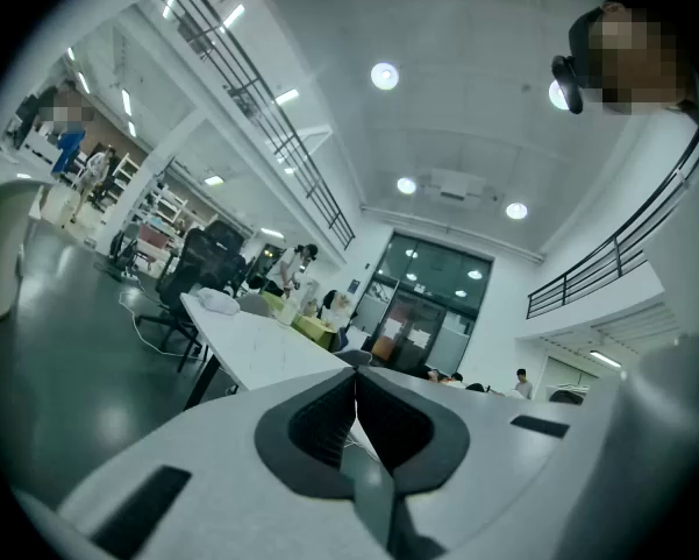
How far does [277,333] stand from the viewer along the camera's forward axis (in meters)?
0.861

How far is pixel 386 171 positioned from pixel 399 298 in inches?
167.32

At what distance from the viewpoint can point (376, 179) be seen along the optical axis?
5821 millimetres

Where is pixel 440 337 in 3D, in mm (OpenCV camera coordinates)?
(2701, 1701, 4780)

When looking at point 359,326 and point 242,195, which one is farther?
point 359,326

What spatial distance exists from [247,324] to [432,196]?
19.570ft

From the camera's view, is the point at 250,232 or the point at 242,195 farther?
the point at 242,195

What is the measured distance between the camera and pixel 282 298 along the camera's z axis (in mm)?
2620

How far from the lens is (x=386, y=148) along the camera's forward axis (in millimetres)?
4539

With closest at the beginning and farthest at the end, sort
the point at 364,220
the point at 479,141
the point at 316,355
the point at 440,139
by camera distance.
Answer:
the point at 316,355
the point at 479,141
the point at 440,139
the point at 364,220

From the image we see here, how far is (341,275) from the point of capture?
235.52 inches

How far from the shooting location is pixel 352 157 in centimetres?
476.2

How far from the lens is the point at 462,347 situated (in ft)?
14.697

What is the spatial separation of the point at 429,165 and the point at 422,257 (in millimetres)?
2921

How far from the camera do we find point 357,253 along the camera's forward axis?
6104 mm

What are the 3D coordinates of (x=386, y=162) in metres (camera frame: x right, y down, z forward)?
(1.190, -3.781, 4.993)

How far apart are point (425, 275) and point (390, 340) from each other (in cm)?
237.1

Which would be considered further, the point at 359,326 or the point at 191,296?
the point at 359,326

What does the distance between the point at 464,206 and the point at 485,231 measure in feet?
4.334

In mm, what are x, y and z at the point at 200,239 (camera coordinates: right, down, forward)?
(-1132, -312, 1093)

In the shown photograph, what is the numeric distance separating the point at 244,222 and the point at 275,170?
117.9 centimetres

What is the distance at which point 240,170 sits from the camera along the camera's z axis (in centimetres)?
292.4

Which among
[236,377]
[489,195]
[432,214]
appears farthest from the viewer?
[432,214]
